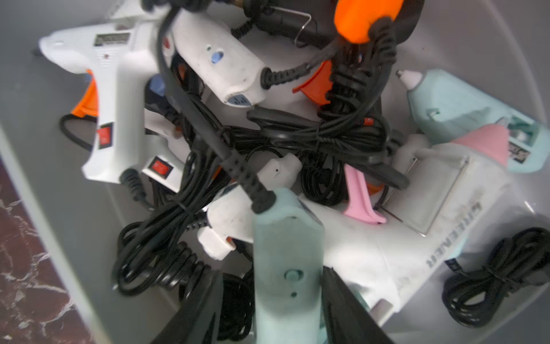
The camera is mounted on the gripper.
**For the pale green glue gun @ column 286, row 238, what's the left/right correction for the gripper?**
right by 0.6 cm

**how about the pale green glue gun @ column 286, row 238, up or down from the tool axis in the gripper cam?**
up

